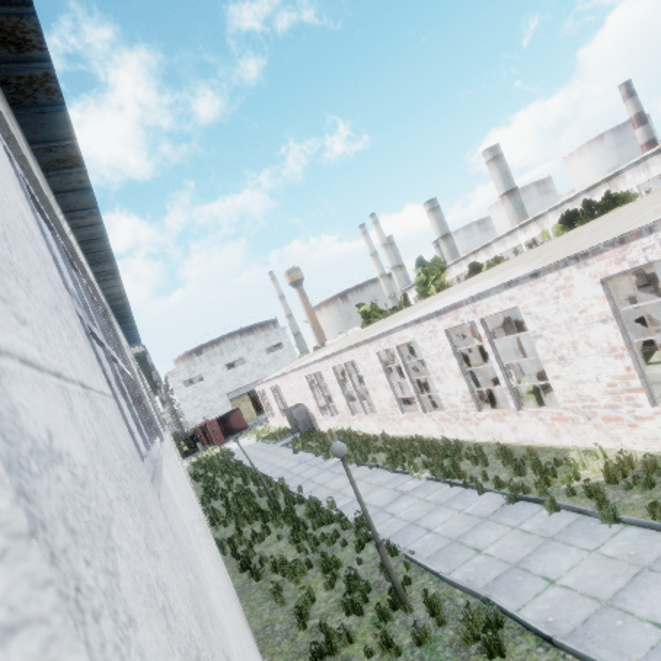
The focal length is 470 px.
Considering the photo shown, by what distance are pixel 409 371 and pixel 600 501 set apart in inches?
439

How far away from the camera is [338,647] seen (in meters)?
8.12

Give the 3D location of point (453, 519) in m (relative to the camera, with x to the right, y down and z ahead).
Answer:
(3.14, 4.85, 11.53)

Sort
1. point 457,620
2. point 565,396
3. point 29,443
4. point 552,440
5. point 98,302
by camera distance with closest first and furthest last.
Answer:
point 29,443, point 98,302, point 457,620, point 565,396, point 552,440

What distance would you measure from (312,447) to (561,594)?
21098 millimetres

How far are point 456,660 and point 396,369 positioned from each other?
40.3 m

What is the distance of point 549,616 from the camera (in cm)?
696

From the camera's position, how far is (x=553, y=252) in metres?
13.4

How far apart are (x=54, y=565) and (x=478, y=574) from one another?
10.1 metres

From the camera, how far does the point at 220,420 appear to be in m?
59.3

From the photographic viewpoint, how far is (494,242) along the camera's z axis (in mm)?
59036

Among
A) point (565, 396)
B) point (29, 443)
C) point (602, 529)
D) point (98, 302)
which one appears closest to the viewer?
point (29, 443)

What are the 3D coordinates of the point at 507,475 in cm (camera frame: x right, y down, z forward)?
(499, 413, 1281)

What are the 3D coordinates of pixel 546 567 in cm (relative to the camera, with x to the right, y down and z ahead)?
(395, 434, 817)

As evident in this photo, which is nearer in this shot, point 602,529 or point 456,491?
point 602,529

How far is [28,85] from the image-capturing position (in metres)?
3.76

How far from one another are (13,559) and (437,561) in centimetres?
1100

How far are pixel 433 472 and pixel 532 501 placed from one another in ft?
14.5

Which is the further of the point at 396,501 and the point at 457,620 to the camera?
the point at 396,501

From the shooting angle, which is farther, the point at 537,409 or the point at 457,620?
the point at 537,409

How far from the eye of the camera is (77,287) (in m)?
3.75

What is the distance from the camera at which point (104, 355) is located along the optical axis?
372cm

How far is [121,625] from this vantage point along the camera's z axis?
1.70ft
